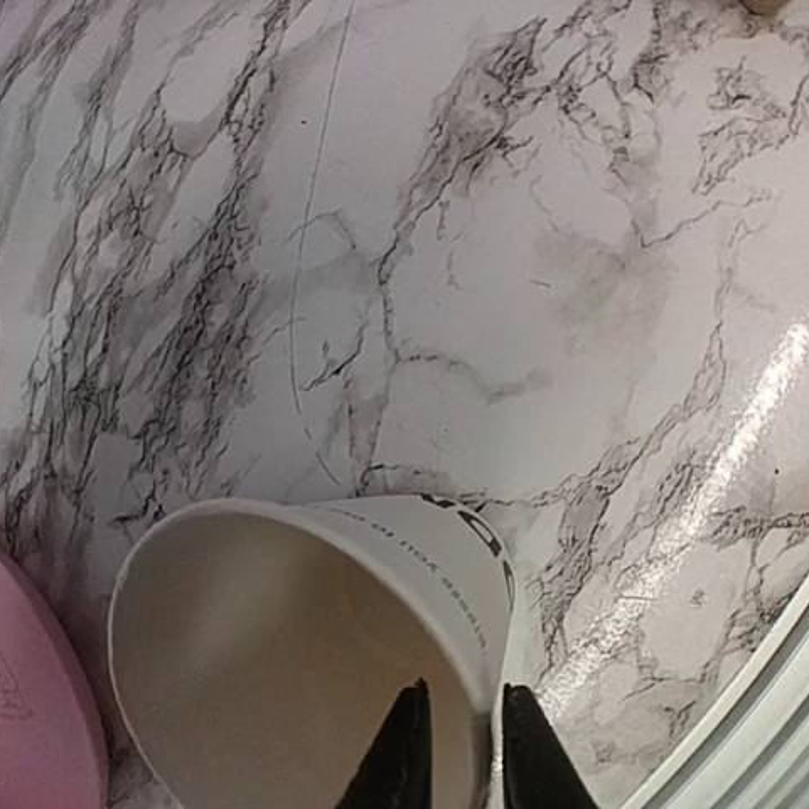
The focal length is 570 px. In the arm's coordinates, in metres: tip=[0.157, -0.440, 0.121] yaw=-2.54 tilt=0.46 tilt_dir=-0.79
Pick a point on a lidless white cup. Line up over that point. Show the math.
Lidless white cup: at (272, 627)
Where the gripper would land: (466, 710)
Offset right in the picture: about -0.062 m
Offset up in the picture: about -0.007 m (measured in the arm's xy plane; from this camera angle, the point appears above the landing spot)
Picture right, in the arm's axes = (cos(yaw), sin(yaw)) = (cos(-2.54), sin(-2.54)) = (-0.824, -0.566)
Picture up, in the arm's axes = (-sin(yaw), cos(yaw)) = (0.566, -0.824)
Move = offset right * picture right + offset up * picture up = -0.062 * (-0.824, -0.566) + (-0.007) * (0.566, -0.824) = (0.047, 0.041) m
Goal = tip + move = (0.157, -0.440) + (0.047, 0.041) = (0.204, -0.399) m
Distance to move = sqrt(0.047^2 + 0.041^2) = 0.062 m
Lined up to begin with (within 0.02 m)? 0.062 >= 0.02, so no
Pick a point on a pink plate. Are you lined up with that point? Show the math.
Pink plate: at (2, 703)
Where the gripper would land: (466, 710)
Offset right in the picture: about -0.280 m
Offset up in the picture: about -0.106 m
Picture right, in the arm's axes = (cos(yaw), sin(yaw)) = (cos(-2.54), sin(-2.54)) = (-0.824, -0.566)
Picture up, in the arm's axes = (-sin(yaw), cos(yaw)) = (0.566, -0.824)
Move = offset right * picture right + offset up * picture up = -0.280 * (-0.824, -0.566) + (-0.106) * (0.566, -0.824) = (0.171, 0.246) m
Goal = tip + move = (0.157, -0.440) + (0.171, 0.246) = (0.328, -0.194) m
Distance to move = sqrt(0.171^2 + 0.246^2) = 0.300 m
Lined up (within 0.02 m)? 0.300 >= 0.02, so no
